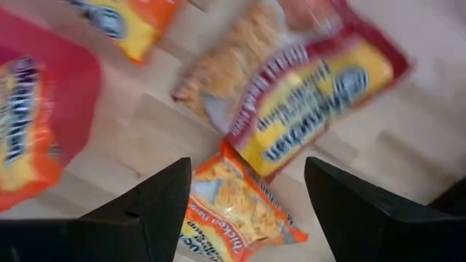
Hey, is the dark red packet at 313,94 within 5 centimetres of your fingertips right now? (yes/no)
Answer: No.
